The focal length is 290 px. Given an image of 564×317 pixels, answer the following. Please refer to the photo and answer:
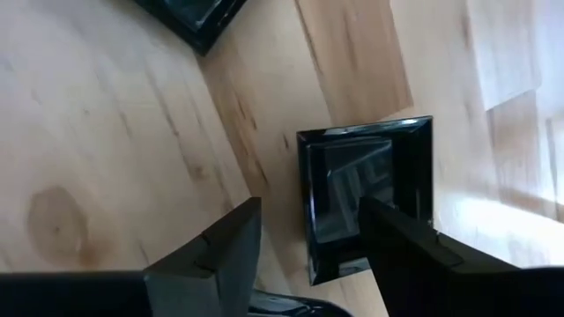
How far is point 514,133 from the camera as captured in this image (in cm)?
16.4

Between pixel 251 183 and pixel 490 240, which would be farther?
pixel 490 240

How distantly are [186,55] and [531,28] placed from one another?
0.603 feet

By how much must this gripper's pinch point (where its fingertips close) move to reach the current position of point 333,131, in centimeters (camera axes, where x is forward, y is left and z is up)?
(0.4, -0.8, 3.0)

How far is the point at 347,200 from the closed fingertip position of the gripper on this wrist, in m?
0.020

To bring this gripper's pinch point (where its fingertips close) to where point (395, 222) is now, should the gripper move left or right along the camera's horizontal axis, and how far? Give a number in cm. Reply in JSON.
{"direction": "right", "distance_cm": 2.0}

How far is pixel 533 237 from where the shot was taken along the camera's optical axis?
0.184 m

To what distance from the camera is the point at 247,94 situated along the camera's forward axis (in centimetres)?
11.2

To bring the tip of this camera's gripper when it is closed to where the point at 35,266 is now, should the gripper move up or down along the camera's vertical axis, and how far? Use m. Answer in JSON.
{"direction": "down", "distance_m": 0.018}

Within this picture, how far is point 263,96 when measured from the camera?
114mm

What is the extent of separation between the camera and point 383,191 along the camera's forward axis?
0.127 meters

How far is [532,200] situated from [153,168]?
21.8 cm

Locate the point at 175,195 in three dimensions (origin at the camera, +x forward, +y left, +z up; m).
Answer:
(0.109, 0.042, -0.014)

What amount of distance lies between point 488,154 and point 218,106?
0.149 meters

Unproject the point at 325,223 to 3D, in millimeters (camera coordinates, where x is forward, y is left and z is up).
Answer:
(121, -16, -27)

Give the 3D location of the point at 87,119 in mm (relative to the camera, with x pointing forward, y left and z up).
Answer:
(96, 68, 14)

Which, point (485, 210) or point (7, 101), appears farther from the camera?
point (485, 210)

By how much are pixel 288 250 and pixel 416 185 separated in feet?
0.210

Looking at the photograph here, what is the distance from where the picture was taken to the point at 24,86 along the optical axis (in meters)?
0.089

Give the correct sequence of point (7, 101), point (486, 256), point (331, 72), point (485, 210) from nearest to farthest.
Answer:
point (486, 256) → point (7, 101) → point (331, 72) → point (485, 210)

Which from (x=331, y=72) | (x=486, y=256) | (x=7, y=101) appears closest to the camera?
(x=486, y=256)

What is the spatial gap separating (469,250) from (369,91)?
83mm

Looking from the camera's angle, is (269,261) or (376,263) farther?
(269,261)

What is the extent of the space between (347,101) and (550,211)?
0.168m

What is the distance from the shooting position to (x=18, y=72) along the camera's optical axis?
88mm

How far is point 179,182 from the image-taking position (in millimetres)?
108

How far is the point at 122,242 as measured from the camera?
0.105 meters
